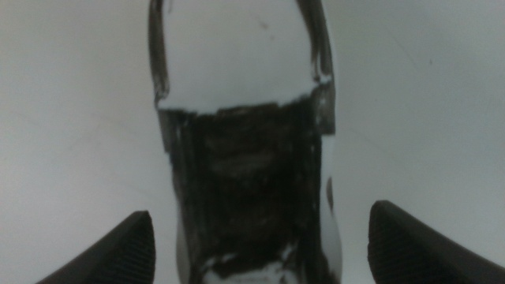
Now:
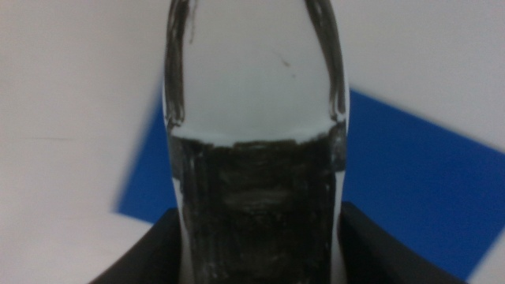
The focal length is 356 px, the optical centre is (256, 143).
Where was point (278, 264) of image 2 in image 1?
moved
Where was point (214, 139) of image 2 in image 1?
moved
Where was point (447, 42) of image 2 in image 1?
out of view
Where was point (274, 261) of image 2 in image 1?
moved
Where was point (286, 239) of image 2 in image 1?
moved
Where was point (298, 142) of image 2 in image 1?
moved
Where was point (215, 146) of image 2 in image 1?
moved
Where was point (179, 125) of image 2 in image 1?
moved
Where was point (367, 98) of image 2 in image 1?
out of view
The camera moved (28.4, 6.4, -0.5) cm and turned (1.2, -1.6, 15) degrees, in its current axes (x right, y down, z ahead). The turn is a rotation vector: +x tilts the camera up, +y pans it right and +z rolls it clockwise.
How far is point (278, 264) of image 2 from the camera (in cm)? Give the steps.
In image 1: it moved, so can't triangulate
Depth: about 8.2 cm
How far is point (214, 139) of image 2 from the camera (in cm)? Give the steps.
In image 1: it moved, so can't triangulate
Depth: about 8.1 cm
